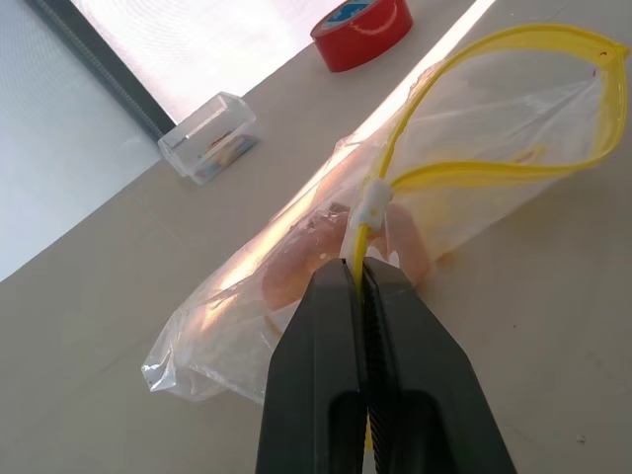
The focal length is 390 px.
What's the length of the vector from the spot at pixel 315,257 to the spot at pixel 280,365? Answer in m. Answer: 0.116
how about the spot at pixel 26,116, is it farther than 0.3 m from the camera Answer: yep
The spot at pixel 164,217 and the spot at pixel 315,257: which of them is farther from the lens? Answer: spot at pixel 164,217
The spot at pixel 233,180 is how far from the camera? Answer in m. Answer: 0.403
